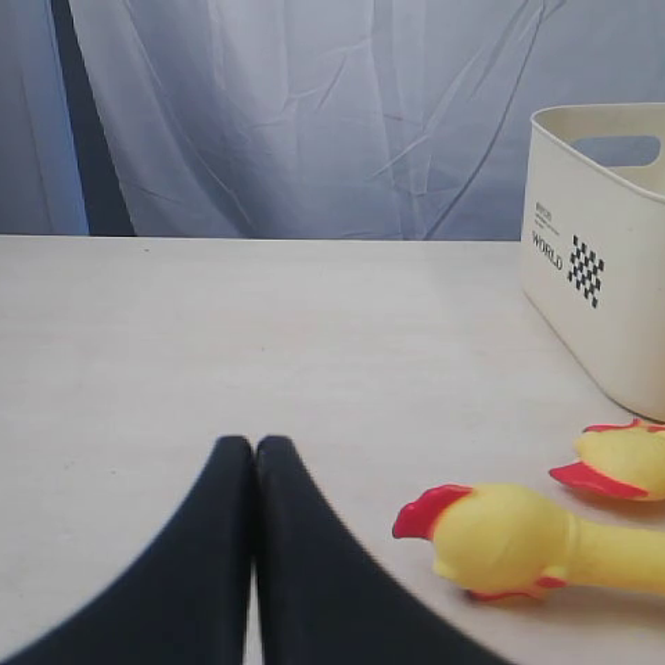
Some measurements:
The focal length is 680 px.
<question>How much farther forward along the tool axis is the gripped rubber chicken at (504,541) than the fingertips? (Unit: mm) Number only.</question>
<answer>139</answer>
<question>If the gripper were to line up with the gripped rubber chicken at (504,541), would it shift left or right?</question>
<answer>right</answer>
